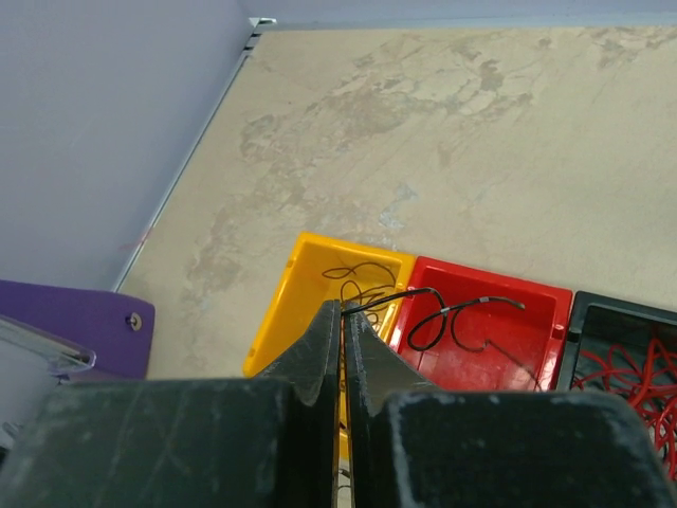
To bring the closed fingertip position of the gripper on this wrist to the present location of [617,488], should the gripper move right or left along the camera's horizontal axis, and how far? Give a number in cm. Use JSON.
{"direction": "right", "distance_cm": 2.0}

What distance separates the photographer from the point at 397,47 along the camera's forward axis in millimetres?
562

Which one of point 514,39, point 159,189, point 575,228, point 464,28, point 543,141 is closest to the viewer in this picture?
point 575,228

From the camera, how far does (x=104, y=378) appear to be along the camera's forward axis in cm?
47.1

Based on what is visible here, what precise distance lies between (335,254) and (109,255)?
41.9 cm

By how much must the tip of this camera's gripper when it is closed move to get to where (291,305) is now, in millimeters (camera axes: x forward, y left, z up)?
(251, 52, -25)

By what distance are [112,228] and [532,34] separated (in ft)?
2.055

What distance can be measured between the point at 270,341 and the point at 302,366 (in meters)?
0.312

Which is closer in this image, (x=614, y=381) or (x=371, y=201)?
(x=614, y=381)

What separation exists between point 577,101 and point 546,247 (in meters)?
0.171

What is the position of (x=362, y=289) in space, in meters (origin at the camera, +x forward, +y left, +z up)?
(0.423, -0.016, -0.029)

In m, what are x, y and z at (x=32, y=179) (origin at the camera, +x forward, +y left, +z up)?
(0.516, 0.395, 0.102)

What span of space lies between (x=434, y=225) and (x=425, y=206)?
2.6 centimetres

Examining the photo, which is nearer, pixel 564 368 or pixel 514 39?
pixel 564 368

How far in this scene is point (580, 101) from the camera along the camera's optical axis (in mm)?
434

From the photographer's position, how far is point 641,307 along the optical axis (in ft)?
0.908

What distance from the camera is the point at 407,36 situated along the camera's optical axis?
22.11 inches

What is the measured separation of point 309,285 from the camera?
0.419 metres

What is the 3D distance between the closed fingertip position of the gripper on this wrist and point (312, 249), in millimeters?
257

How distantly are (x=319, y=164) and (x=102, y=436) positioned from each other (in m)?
0.521

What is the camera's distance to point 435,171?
0.467m

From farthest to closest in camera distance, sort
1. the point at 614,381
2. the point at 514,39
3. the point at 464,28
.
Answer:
the point at 464,28 > the point at 514,39 > the point at 614,381

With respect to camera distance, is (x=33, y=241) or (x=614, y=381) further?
(x=33, y=241)

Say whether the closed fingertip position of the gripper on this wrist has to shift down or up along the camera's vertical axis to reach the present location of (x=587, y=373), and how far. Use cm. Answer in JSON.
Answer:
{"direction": "down", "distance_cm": 6.7}

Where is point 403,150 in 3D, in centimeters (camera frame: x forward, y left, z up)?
(49.3, -6.7, 13.0)

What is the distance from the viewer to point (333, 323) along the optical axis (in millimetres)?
115

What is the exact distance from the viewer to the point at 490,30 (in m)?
0.514
